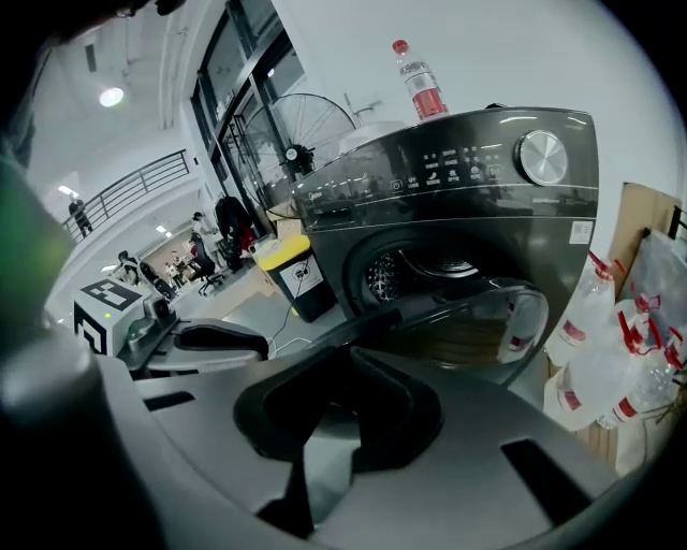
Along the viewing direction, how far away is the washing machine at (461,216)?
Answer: about 0.19 metres
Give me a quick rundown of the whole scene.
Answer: The gripper is in front of a dark front-loading washing machine with its door open and a drink bottle on top. Large clear bottles with red handles sit to the right, and a black bin with a yellow lid is to the left. Behind that is a bright indoor space with people, a bike wheel and an upper-level railing.
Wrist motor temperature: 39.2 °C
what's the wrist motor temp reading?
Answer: 39.2 °C
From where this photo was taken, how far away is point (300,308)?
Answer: about 1.12 metres
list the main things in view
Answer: Washing machine, bottles, black and yellow bin, bike wheel, marker cube, people, railing, gripper
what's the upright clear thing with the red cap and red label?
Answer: A plastic drink bottle
